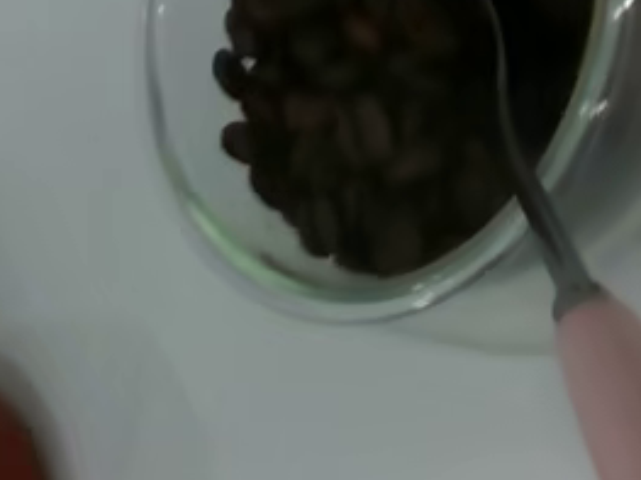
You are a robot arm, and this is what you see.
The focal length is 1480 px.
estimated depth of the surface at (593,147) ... 18.7 cm.
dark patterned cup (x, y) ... Can't see any dark patterned cup.
